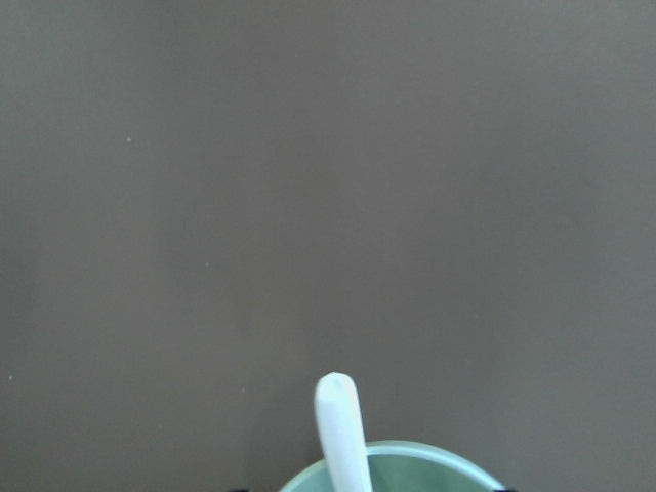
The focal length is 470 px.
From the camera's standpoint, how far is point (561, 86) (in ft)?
0.767

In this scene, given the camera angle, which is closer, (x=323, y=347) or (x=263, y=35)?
(x=323, y=347)

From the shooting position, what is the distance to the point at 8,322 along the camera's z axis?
307mm

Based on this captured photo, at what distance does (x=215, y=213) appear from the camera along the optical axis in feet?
0.905

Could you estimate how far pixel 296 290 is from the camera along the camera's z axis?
10.26 inches

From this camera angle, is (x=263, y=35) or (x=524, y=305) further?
(x=263, y=35)

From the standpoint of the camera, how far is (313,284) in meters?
0.259

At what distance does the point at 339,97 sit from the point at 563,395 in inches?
7.44

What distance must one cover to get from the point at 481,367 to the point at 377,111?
0.143 m

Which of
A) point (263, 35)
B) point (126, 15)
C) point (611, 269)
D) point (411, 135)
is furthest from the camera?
point (126, 15)

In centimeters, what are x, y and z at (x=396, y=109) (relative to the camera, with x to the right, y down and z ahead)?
(3.6, -7.2, 25.3)

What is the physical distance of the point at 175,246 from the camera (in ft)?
0.921

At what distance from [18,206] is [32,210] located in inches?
0.46

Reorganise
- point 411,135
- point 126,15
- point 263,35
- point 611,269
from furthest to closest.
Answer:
point 126,15 → point 263,35 → point 411,135 → point 611,269

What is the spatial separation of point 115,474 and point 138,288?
11.1cm

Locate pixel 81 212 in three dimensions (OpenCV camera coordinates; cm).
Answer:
(-15.6, -2.0, 29.9)

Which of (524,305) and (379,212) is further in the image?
(379,212)

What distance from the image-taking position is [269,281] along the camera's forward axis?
26.5 centimetres

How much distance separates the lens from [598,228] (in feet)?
0.741

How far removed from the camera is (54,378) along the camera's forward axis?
0.296 metres

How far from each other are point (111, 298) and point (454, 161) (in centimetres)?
21.7

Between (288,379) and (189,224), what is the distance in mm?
107

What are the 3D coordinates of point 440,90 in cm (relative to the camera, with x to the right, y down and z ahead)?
(5.8, -8.1, 24.8)
